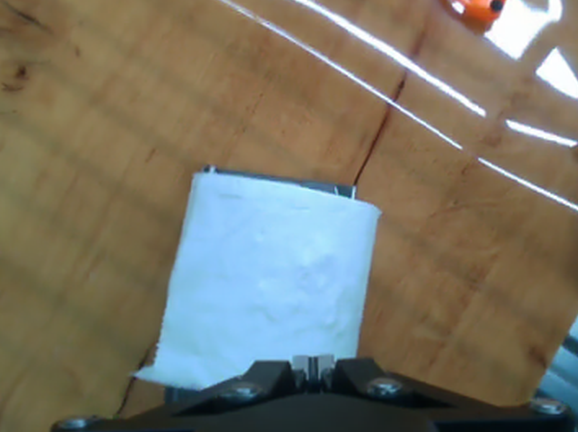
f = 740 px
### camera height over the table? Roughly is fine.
It's 0.49 metres up.

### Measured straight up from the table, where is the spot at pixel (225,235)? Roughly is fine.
It's 0.11 metres up.

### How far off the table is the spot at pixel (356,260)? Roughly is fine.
It's 0.10 metres up.

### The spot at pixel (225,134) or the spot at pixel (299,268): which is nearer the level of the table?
The spot at pixel (225,134) is lower.

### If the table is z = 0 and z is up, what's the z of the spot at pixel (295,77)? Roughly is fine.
It's 0.00 metres up.

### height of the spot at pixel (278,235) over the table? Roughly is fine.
Its height is 0.12 metres.

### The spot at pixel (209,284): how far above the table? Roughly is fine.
It's 0.11 metres up.

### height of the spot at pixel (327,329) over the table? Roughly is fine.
It's 0.11 metres up.

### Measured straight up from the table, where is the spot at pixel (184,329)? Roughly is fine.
It's 0.11 metres up.

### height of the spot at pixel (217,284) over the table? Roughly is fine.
Its height is 0.11 metres.

